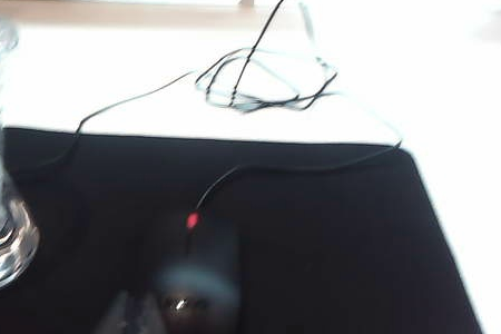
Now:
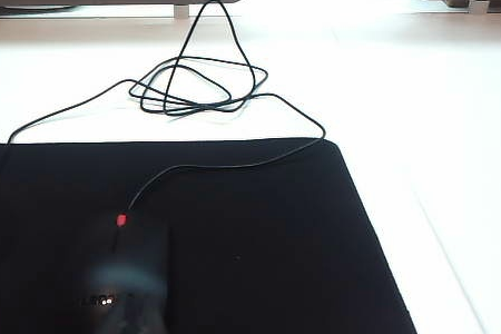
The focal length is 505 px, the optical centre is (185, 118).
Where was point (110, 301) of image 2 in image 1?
[185, 305]
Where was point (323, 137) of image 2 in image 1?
[398, 145]
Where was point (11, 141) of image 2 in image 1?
[80, 131]
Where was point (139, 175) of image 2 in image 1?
[207, 172]
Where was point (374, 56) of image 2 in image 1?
[453, 57]
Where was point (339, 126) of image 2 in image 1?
[414, 132]
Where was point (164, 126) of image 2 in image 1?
[230, 121]
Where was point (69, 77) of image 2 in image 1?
[135, 64]
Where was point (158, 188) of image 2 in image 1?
[226, 188]
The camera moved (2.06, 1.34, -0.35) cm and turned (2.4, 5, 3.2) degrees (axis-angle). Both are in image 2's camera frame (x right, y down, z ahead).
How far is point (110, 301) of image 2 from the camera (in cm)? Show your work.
Same point in image 1: (185, 305)
Lens distortion: small
With the camera's turn undone = (185, 305) rotated by (-2.4, -5, -3.2) degrees = (152, 331)
Parallax in x = 152 - 110 = 42 px
Pixels from centre = 152 - 185 = -33 px
Depth = (focal length × move right - pixels from centre × move ahead) / parallax = (505 × 2.06 - (-33) × (-0.35)) / 42 = (1040.3 - 11.55) / 42 = 1028.75 / 42 = 24.5 cm
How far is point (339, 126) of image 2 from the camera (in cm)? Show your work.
Same point in image 1: (414, 132)
Lens distortion: small
With the camera's turn undone = (414, 132) rotated by (-2.4, -5, -3.2) degrees = (364, 141)
Parallax in x = 364 - 339 = 25 px
Pixels from centre = 364 - 185 = 179 px
Depth = (focal length × move right - pixels from centre × move ahead) / parallax = (505 × 2.06 - 179 × (-0.35)) / 25 = (1040.3 - (-62.65)) / 25 = 1102.95 / 25 = 44.1 cm
